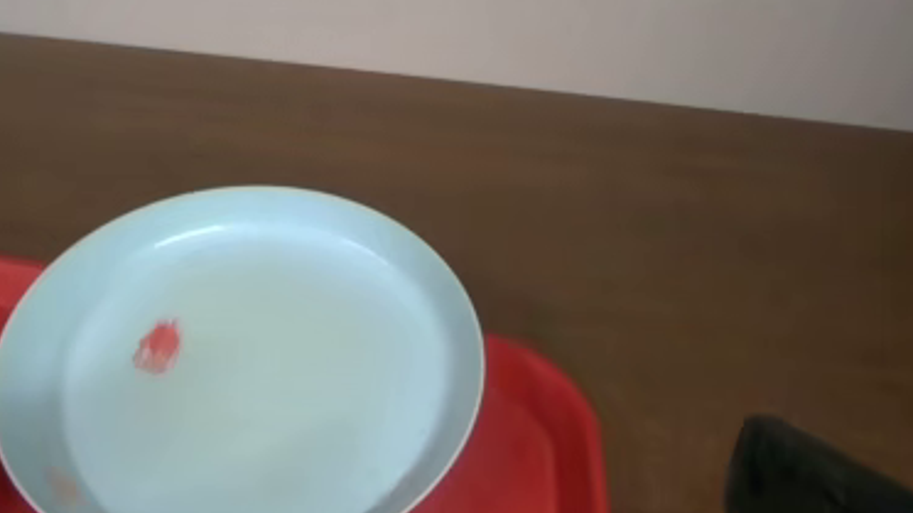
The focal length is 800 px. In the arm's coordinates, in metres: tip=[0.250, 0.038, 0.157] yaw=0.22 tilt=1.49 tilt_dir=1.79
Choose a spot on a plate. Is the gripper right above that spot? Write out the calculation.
Plate: at (239, 362)
Spot straight below the gripper: below the picture
Error right in the picture ≈ -0.038 m
Error up in the picture ≈ 0.181 m
Picture right, in the arm's axes = (cos(yaw), sin(yaw)) = (cos(0.22), sin(0.22)) = (0.976, 0.218)
Picture up, in the arm's axes = (-sin(yaw), cos(yaw)) = (-0.218, 0.976)
Move = error right × picture right + error up × picture up = -0.038 × (0.976, 0.218) + 0.181 × (-0.218, 0.976) = (-0.077, 0.168) m
New position = tip + move = (0.250, 0.038) + (-0.077, 0.168) = (0.173, 0.206) m
Distance to move = √((-0.077)² + 0.168²) = 0.185 m
Lined up (within 0.02 m)? 0.185 ≥ 0.02, so no
